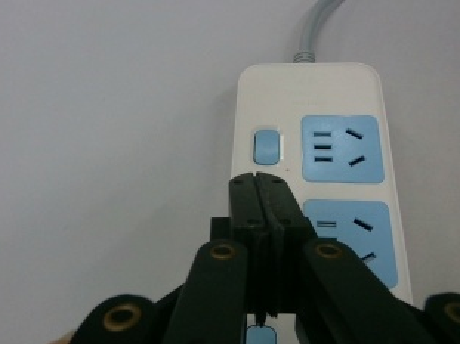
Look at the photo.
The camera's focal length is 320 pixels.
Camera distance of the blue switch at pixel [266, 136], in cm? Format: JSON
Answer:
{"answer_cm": 15.4}
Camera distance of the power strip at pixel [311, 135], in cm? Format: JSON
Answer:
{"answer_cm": 15.1}
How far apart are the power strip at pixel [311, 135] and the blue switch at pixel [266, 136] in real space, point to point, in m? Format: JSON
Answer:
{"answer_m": 0.021}
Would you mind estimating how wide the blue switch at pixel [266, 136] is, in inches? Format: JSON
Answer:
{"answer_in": 0.4}
